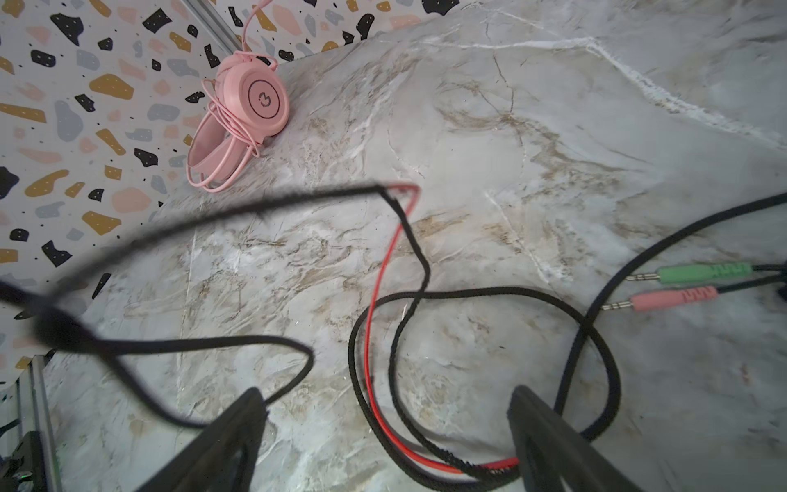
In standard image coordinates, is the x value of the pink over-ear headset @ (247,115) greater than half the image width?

no

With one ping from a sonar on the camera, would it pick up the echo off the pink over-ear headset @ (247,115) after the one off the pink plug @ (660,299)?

yes

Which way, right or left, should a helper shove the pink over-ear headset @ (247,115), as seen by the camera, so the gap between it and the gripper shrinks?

right

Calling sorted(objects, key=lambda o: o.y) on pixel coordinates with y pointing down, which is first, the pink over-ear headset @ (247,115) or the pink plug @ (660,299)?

the pink over-ear headset

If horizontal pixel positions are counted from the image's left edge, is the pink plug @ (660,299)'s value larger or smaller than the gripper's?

larger

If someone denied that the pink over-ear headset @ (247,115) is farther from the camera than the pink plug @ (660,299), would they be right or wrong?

wrong

